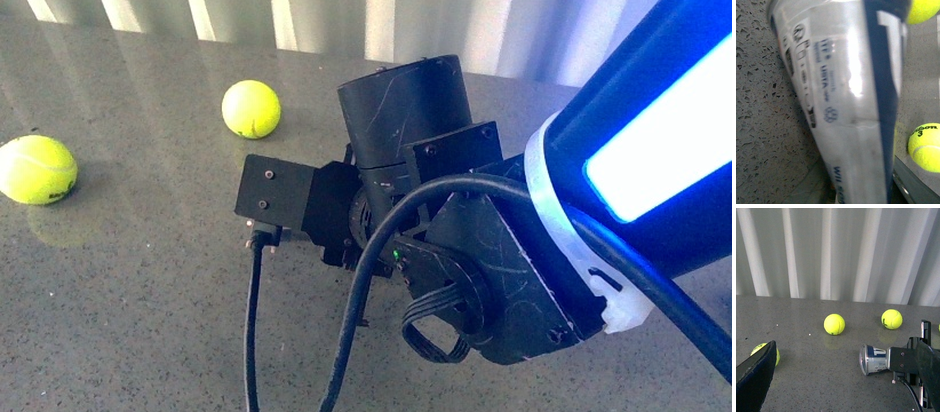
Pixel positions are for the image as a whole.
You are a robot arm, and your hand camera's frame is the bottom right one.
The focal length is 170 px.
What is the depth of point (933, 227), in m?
0.608
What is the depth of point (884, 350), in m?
0.408
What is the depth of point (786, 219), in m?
0.584
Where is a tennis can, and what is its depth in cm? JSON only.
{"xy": [874, 359], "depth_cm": 38.4}
